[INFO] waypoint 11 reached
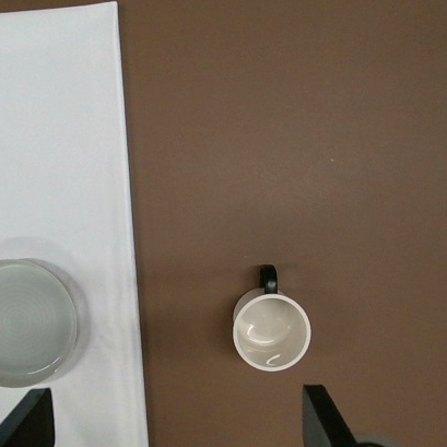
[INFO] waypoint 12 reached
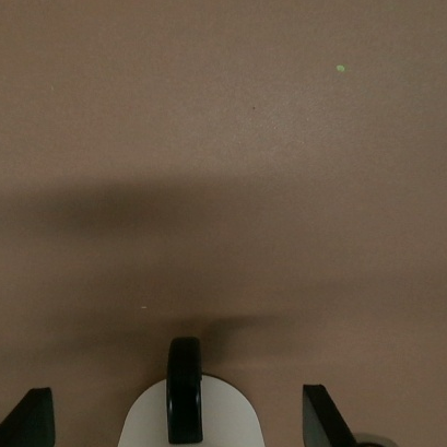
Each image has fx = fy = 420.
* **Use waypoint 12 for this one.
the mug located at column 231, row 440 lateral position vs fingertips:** 0.9 inches to the right
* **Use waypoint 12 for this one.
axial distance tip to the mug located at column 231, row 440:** 1.6 inches
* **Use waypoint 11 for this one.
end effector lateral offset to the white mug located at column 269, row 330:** 4.1 inches to the right
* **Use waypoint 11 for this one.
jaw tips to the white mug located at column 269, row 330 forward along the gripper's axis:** 16.3 inches
